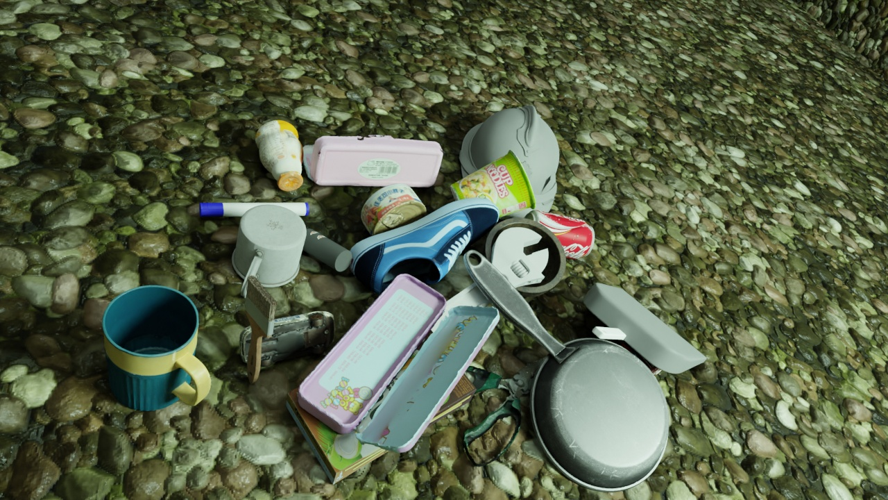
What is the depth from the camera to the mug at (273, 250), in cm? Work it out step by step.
Edges: (268, 204), (268, 287)
True size parallel to the image plane ≈ 10.2 cm
Size in the image = 287 - 204 = 83 px
Focal length ≈ 640 px
Depth = focal length * true size / size in the image = 640 * 10.2 / 83 = 78.7 cm
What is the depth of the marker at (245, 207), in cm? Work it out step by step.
Edges: (198, 209), (309, 209)
True size parallel to the image plane ≈ 15.0 cm
Size in the image = 309 - 198 = 111 px
Depth = focal length * true size / size in the image = 640 * 15.0 / 111 = 86.5 cm
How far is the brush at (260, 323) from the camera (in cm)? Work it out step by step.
Edges: (253, 276), (253, 383)
True size parallel to the image plane ≈ 11.0 cm
Size in the image = 383 - 276 = 107 px
Depth = focal length * true size / size in the image = 640 * 11.0 / 107 = 65.8 cm
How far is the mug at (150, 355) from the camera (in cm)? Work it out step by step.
Edges: (156, 285), (156, 410)
True size parallel to the image plane ≈ 12.3 cm
Size in the image = 410 - 285 = 125 px
Depth = focal length * true size / size in the image = 640 * 12.3 / 125 = 63.0 cm
